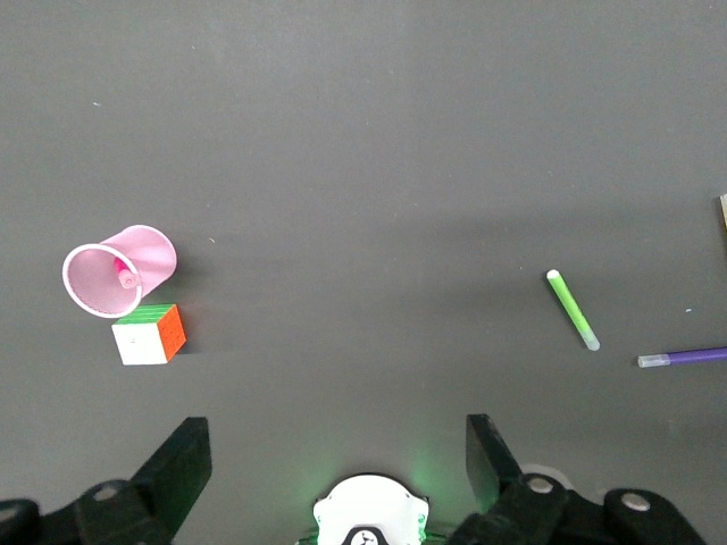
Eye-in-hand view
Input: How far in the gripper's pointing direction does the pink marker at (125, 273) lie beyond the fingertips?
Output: 35.2 cm
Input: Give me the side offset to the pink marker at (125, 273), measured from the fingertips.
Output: 27.3 cm left
